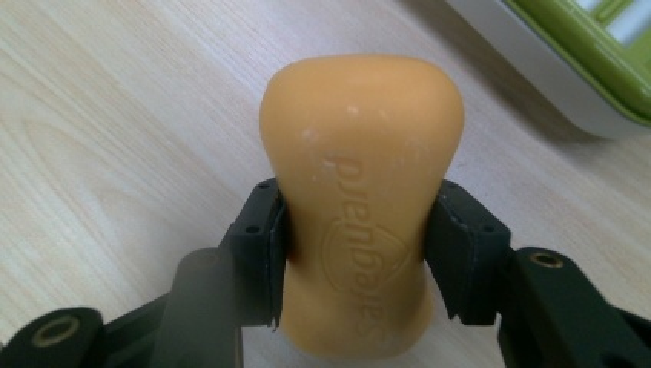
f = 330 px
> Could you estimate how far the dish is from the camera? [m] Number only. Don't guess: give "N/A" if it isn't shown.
0.094
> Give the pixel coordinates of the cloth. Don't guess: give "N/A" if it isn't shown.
N/A
